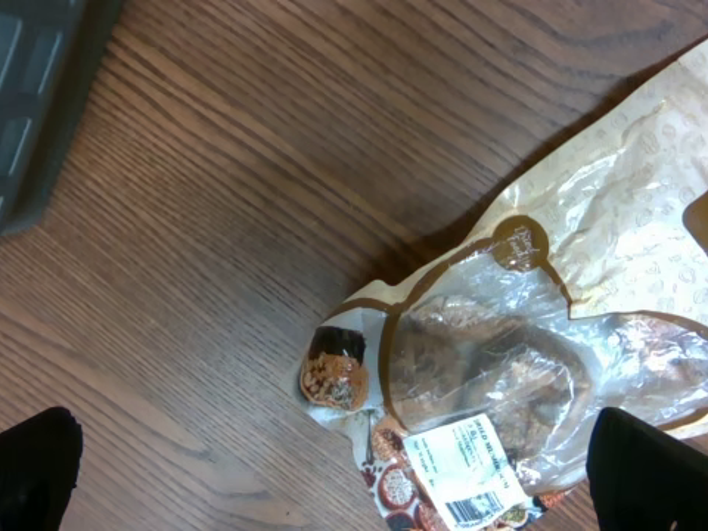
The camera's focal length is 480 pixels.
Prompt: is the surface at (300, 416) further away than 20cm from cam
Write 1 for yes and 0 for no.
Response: 1

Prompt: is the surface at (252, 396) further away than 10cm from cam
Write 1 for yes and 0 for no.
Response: 1

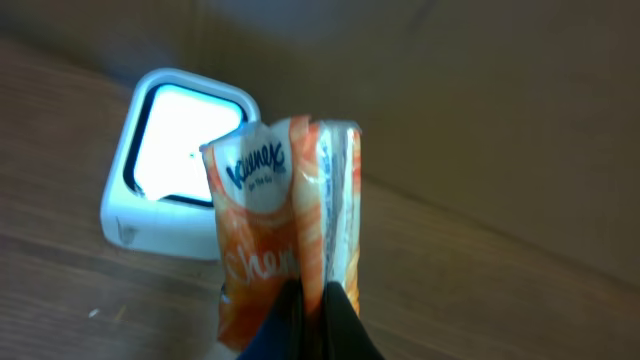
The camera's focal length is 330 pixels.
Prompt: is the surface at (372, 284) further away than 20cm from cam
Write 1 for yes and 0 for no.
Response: 1

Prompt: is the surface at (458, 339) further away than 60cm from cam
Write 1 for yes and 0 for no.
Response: 0

